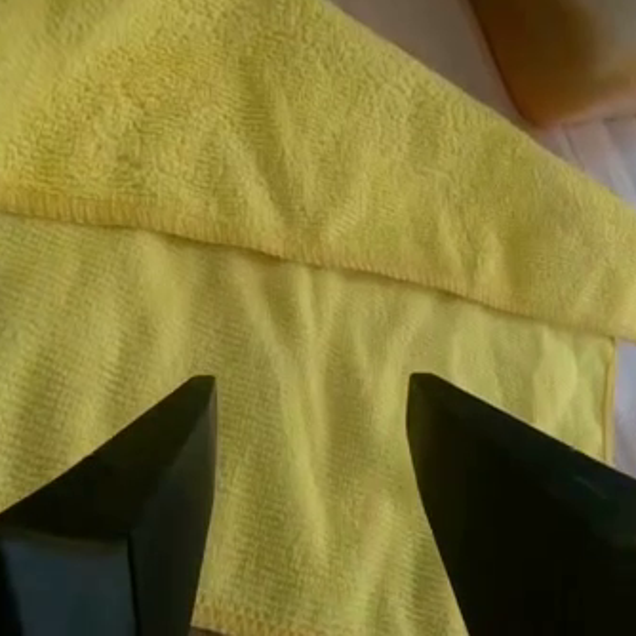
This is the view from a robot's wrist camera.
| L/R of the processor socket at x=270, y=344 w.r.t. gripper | processor socket not found |
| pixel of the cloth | x=117, y=198 |
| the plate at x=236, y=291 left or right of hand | no plate in this image |
